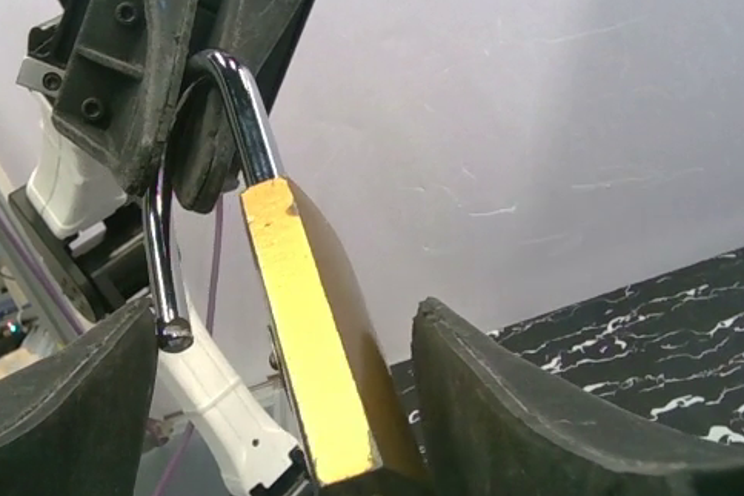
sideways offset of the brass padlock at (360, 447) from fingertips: Right 0.6 in
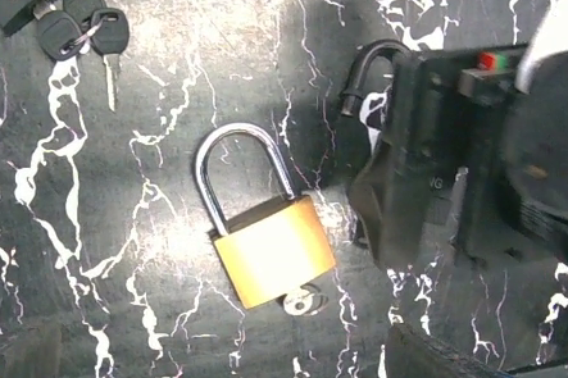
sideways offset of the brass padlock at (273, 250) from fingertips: Right 1.2 in
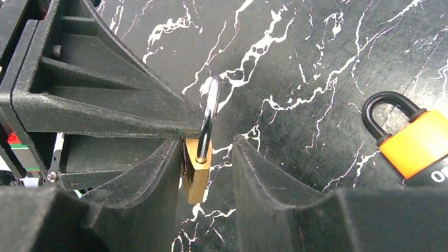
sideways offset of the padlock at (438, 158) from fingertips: Right 5.7 in
